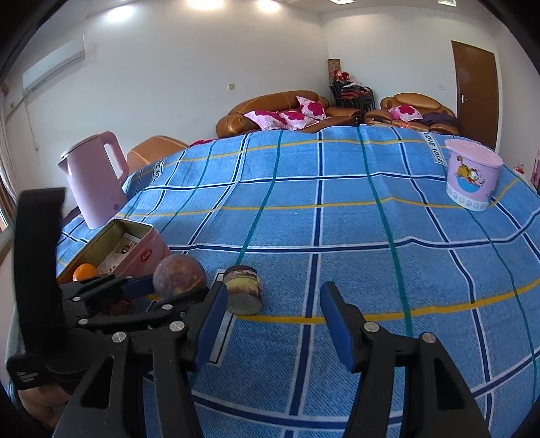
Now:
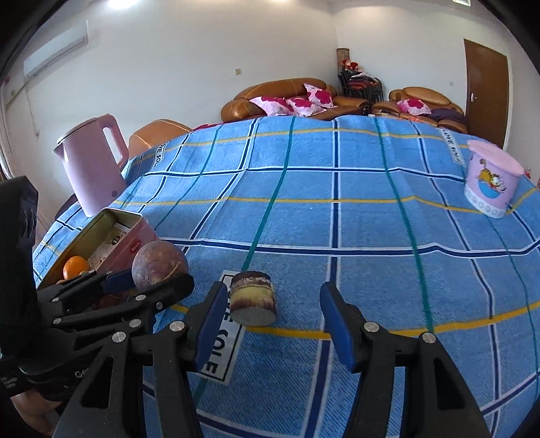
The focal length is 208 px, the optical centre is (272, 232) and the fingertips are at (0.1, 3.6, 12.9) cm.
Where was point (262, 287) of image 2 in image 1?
[248, 278]
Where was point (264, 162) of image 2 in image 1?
[254, 174]
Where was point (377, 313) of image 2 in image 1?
[354, 300]
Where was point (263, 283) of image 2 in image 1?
[250, 275]
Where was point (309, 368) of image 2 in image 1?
[292, 349]
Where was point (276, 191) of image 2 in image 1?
[265, 200]
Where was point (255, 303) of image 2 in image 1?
[242, 290]
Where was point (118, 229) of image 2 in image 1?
[128, 239]
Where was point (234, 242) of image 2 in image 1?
[226, 245]
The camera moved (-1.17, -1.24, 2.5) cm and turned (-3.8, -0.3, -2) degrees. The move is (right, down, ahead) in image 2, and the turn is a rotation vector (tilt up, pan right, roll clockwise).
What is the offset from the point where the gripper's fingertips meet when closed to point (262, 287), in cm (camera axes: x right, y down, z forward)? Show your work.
In image 1: (248, 278)
Lens distortion: small
Without the rotation = (248, 278) rotated by (3.8, 0.3, 2) degrees = (248, 263)
Shift in y = 263 - 287 = -24 px
Pixels from centre = 263 - 232 = 31 px
Depth = (focal length × move down - pixels from centre × move ahead) / shift = (208 × (-1.24) - 31 × 2.5) / (-24) = (-257.92 - 77.5) / (-24) = -335.42 / (-24) = 14.0 cm
Right of the camera = (x - centre x) × depth / focal length = (262 - 272) × 14.0 / 208 = -0.7 cm
Down from the camera = (y - centre y) × depth / focal length = (287 - 232) × 14.0 / 208 = 3.7 cm
Offset = (right, down, depth) - fingertips = (-0.7, 3.7, 14.0) - (0.1, 3.6, 12.9) = (-0.8, 0.1, 1.1) cm
Between the fingers? maybe
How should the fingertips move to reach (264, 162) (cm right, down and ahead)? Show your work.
In image 1: (254, 174)
Lens distortion: small
Without the rotation = (254, 174) rotated by (3.8, 0.3, 2) degrees = (257, 158)
Shift in x = 257 - 264 = -7 px, too small to triangulate
Estimated depth ≈ 32.2 cm
Right of the camera ≈ -1.4 cm
Down from the camera ≈ -11.3 cm
Offset = (right, down, depth) - fingertips = (-1.4, -11.3, 32.2) - (0.1, 3.6, 12.9) = (-1.5, -14.9, 19.3) cm
Between the fingers? no
